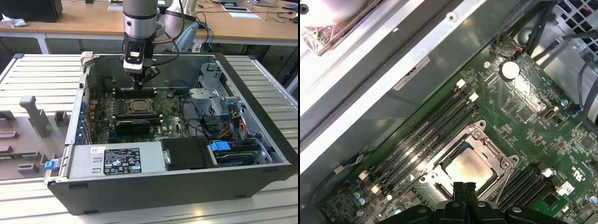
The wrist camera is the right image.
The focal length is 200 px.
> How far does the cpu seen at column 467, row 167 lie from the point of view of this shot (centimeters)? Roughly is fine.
I'd say 23 cm.
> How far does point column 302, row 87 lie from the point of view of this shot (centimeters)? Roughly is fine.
I'd say 27 cm.
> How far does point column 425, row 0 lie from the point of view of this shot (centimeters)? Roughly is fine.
I'd say 9 cm.
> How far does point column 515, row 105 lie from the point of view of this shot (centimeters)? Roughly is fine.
I'd say 24 cm.
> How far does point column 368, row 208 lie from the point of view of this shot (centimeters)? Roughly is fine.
I'd say 24 cm.
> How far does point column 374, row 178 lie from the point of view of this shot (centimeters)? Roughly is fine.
I'd say 22 cm.
